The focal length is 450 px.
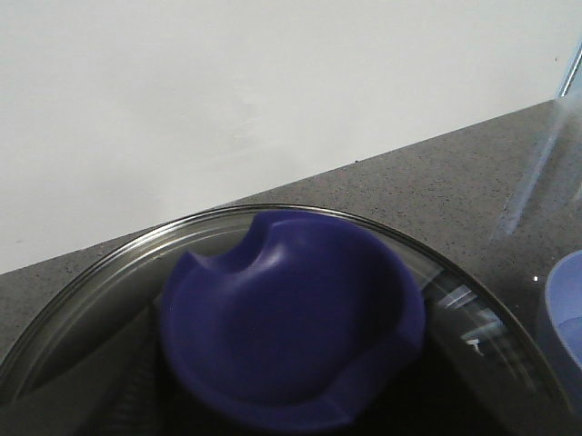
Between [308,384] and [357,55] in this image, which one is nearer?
[308,384]

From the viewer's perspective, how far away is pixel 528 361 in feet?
0.516

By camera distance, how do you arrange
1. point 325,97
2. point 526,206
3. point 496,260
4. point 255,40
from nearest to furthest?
point 255,40 → point 496,260 → point 325,97 → point 526,206

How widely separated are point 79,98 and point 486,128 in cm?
46.7

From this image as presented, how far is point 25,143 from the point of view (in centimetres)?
31.0

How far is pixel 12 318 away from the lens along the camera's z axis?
318 mm

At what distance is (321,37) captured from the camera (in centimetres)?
38.4

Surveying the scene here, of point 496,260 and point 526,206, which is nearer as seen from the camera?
point 496,260

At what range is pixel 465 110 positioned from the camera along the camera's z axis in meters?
0.549

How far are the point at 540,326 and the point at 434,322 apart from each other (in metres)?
0.231

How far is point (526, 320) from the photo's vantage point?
345 mm

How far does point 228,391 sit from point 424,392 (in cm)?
3.8

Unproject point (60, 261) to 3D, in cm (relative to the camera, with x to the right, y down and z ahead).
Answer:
(-18.3, 4.8, 35.7)

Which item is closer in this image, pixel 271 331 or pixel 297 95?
pixel 271 331

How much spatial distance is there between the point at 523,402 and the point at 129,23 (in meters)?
0.310

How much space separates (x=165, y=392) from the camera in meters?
0.090

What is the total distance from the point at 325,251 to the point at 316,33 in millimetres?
311

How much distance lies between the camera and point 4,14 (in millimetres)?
262

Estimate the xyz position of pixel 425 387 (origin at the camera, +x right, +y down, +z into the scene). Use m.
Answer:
(0.026, 0.036, 0.087)

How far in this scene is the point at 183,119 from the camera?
0.361 m

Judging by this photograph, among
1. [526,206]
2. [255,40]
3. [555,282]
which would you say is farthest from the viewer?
[526,206]

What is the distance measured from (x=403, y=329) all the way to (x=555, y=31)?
1.958 ft

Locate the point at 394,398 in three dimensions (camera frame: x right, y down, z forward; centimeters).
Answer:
(2.3, 4.4, 9.9)
